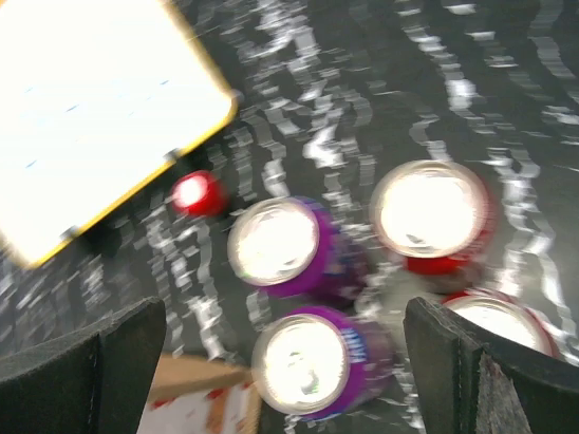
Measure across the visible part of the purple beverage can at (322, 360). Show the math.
Real span ~ 6.2 cm
Opposite edges: (304, 419), (338, 311)
Span in the image = sqrt((338 - 304)**2 + (419 - 311)**2) = 113 px
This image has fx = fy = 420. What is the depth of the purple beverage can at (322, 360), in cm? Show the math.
Depth = focal length * real span / span in the image = 420 * 6.2 / 113 = 23.0 cm
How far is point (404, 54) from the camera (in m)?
0.368
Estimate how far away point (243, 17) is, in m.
0.451
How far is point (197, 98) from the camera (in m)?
0.394
